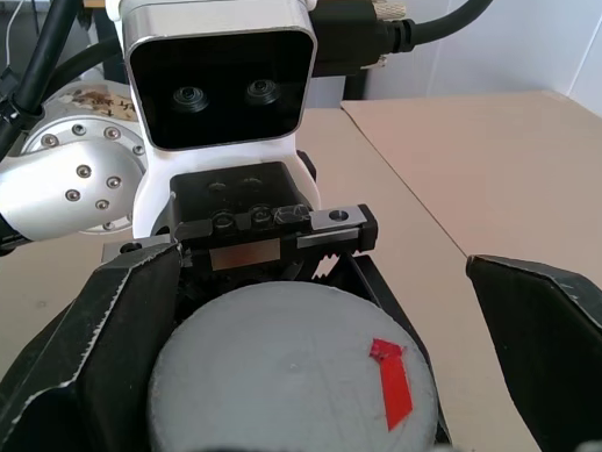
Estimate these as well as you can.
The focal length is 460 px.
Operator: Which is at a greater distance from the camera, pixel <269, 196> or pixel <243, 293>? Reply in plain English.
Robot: Pixel <269, 196>, it's more distant.
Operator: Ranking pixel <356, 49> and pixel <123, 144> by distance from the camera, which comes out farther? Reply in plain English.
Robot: Pixel <123, 144>, I'd say.
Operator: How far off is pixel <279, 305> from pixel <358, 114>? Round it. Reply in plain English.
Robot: My estimate is 62 centimeters.
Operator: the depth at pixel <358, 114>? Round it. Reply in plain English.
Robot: Its depth is about 67 centimeters.
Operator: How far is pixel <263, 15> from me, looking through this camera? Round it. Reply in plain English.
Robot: 10 centimeters or so.
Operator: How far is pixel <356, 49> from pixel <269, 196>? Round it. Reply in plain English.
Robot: Just about 5 centimeters.
